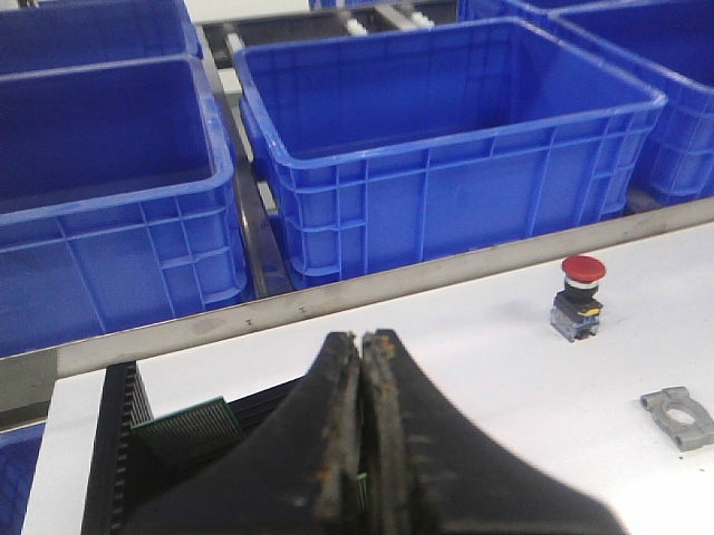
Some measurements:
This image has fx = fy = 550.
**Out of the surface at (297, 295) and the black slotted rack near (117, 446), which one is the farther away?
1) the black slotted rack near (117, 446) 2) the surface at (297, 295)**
2) the surface at (297, 295)

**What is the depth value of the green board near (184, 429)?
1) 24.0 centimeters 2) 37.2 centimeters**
2) 37.2 centimeters

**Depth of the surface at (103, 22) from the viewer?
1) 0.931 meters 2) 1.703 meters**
1) 0.931 meters

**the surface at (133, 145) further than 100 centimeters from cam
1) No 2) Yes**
1) No

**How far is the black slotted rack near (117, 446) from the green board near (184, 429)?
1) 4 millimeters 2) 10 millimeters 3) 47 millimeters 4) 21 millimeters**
3) 47 millimeters

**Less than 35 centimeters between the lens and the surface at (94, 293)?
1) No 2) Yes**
1) No

